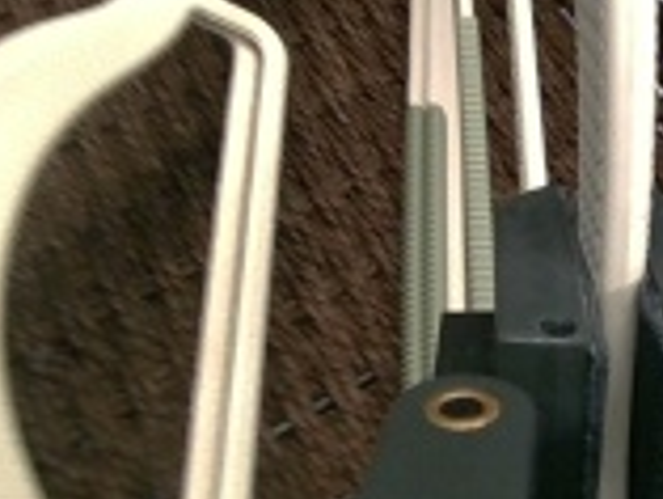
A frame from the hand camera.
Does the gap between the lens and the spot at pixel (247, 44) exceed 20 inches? No
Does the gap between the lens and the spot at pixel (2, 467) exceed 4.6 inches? Yes
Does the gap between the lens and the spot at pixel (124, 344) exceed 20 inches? No
